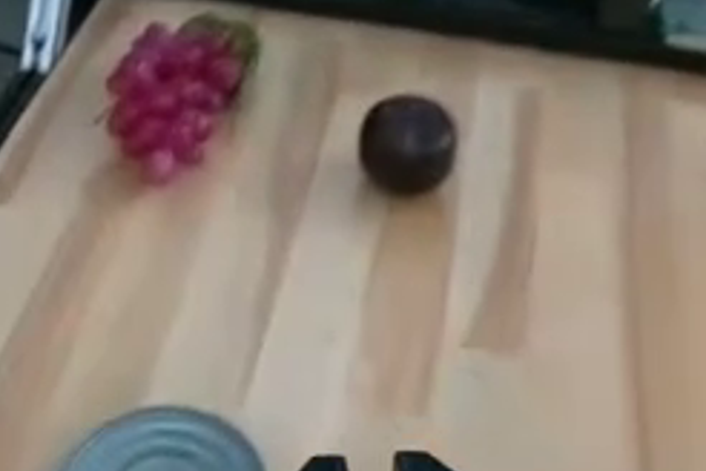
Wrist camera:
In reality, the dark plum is 54 mm wide.
